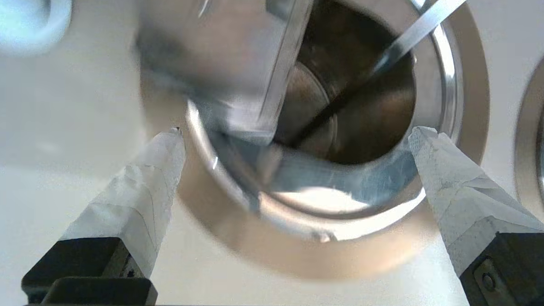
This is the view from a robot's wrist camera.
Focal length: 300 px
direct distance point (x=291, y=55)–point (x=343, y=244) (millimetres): 158
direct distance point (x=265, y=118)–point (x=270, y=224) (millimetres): 81
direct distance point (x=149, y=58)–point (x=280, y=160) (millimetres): 122
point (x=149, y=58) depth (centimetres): 21.5
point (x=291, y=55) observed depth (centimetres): 24.1
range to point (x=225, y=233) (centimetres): 22.3
